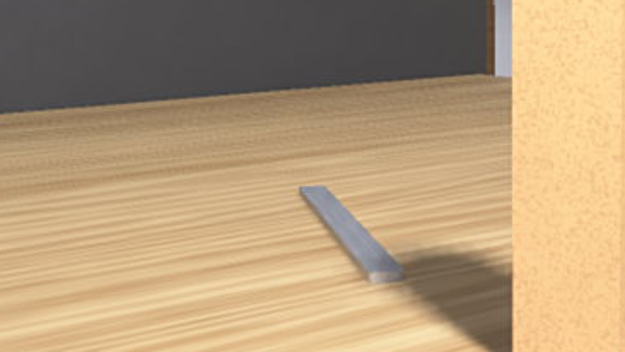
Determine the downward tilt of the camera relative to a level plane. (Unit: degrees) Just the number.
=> 10
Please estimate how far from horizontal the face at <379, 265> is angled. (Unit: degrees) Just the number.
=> 1
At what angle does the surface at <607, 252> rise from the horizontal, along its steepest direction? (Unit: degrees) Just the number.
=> 90
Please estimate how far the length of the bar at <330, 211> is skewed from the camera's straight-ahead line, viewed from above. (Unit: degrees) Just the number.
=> 8
